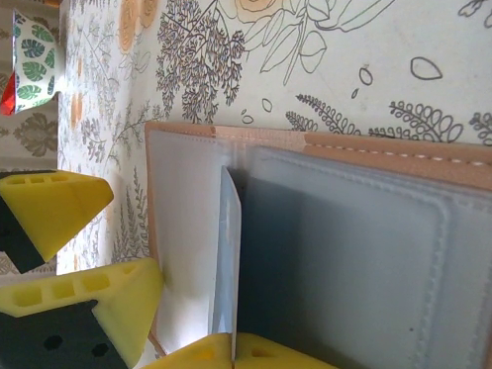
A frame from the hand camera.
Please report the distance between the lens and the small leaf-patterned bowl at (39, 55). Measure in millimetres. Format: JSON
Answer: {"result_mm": 439}
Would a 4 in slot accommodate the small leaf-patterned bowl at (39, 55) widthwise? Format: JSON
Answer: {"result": true}
